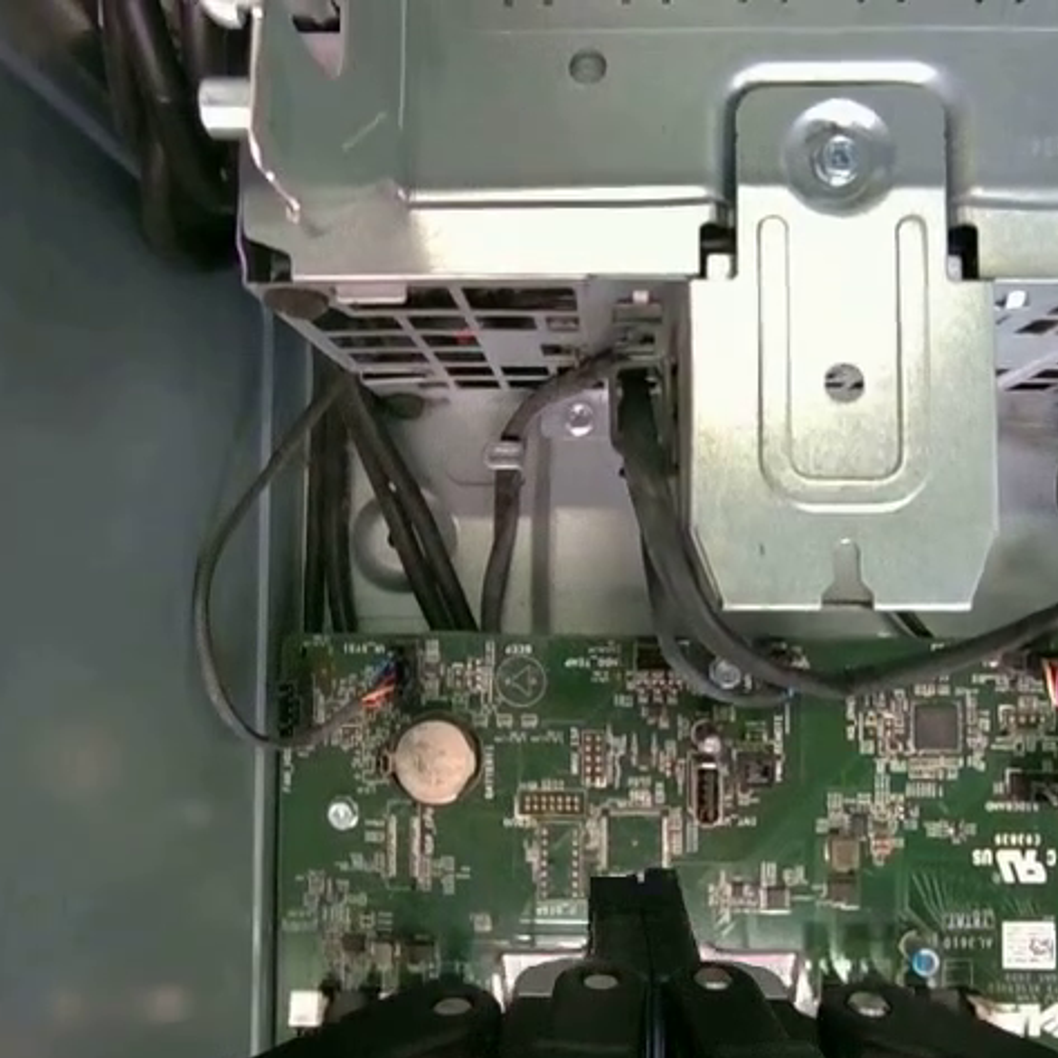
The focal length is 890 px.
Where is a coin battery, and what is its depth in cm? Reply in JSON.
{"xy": [437, 759], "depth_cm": 21.3}
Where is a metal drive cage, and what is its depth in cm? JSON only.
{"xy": [837, 336], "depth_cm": 13.9}
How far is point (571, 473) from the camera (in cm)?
23.6
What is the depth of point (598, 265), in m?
0.143
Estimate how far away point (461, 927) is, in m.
0.217
